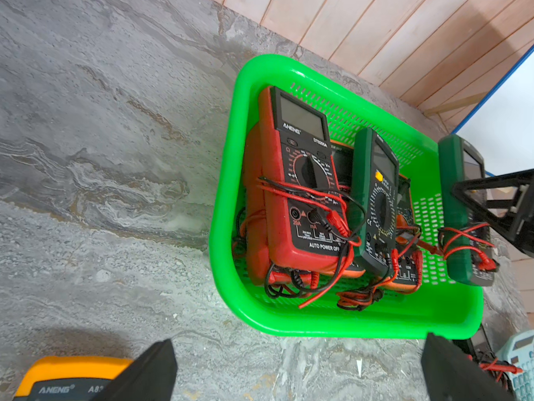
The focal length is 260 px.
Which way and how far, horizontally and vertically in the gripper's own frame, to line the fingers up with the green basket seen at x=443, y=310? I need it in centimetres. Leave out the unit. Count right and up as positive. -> 20, -20
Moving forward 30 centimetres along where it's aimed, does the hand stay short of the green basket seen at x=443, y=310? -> no
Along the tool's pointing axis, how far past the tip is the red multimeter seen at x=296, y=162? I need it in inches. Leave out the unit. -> 7
